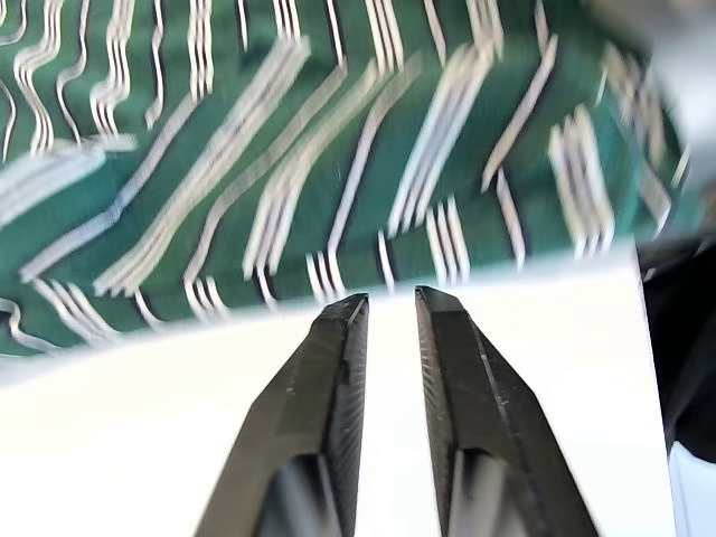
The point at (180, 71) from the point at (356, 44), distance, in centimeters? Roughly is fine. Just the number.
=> 10
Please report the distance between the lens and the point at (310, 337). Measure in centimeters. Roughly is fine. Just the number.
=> 7
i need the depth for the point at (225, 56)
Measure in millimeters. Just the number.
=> 186
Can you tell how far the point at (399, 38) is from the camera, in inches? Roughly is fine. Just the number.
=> 6
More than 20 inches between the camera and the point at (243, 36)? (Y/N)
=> N
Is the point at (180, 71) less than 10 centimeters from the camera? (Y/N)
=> N
